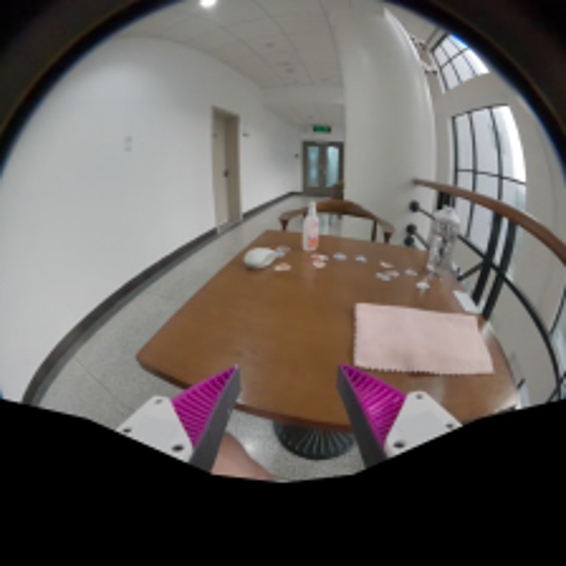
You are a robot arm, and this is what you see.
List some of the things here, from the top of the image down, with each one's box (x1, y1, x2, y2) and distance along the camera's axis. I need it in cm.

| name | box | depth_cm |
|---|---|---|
| wooden chair | [278, 200, 394, 243] | 132.4 |
| clear plastic bottle | [303, 202, 318, 250] | 64.8 |
| clear plastic bottle | [427, 207, 460, 275] | 47.4 |
| white computer mouse | [245, 248, 278, 268] | 57.2 |
| white card | [455, 291, 480, 313] | 45.5 |
| pink cloth | [354, 303, 493, 374] | 34.4 |

